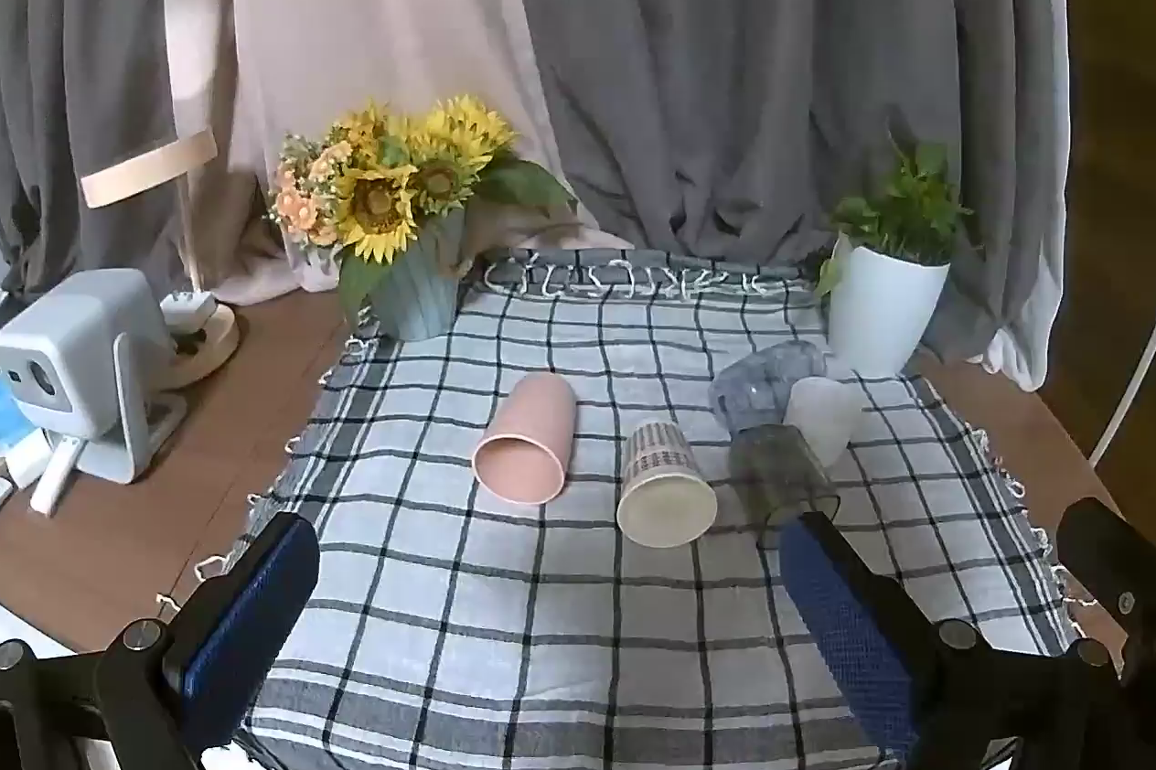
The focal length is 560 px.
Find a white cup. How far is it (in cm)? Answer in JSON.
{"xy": [669, 505], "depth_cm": 40.2}
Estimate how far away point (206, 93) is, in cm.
61.0
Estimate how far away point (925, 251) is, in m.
0.51
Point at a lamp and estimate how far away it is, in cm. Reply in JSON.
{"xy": [207, 332], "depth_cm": 64.2}
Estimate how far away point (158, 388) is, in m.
0.57
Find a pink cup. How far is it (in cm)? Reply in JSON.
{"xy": [521, 455], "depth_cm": 45.4}
